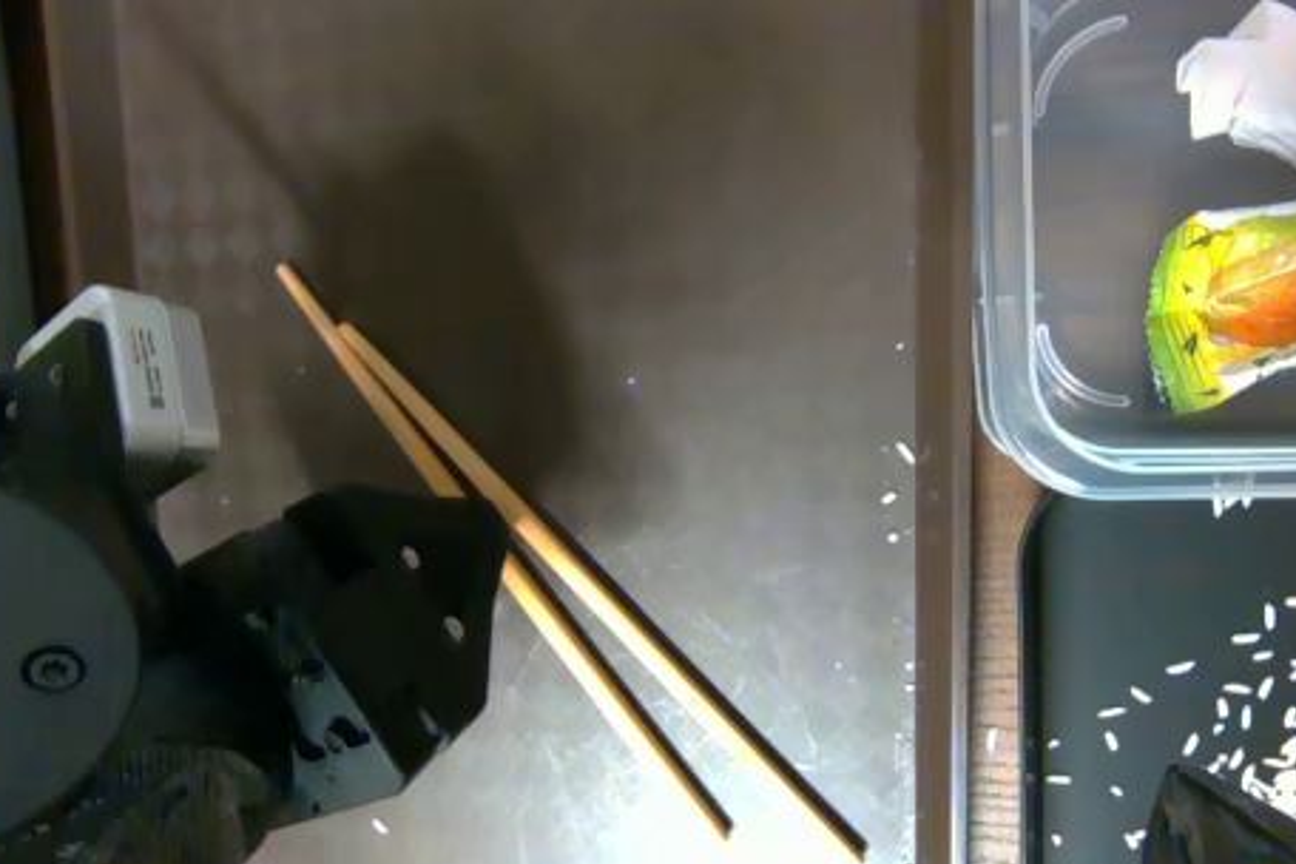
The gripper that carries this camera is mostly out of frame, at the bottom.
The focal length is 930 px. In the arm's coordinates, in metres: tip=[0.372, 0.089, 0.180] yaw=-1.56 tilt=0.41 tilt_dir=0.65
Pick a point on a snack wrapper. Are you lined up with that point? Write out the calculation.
Snack wrapper: at (1291, 279)
Where the gripper would land: (841, 564)
Gap right in the image ≈ 0.108 m
Gap up in the image ≈ 0.077 m
Image right, in the arm's axes = (cos(yaw), sin(yaw)) = (cos(-1.56), sin(-1.56)) = (0.011, -1.000)
Image up, in the arm's axes = (-sin(yaw), cos(yaw)) = (1.000, 0.011)
Move = gap right × image right + gap up × image up = 0.108 × (0.011, -1.000) + 0.077 × (1.000, 0.011) = (0.078, -0.107) m
Target = tip + move = (0.372, 0.089) + (0.078, -0.107) = (0.450, -0.018) m
Length of the move = √(0.078² + (-0.107)²) = 0.132 m
Lined up (within 0.02 m)? 0.132 ≥ 0.02, so no
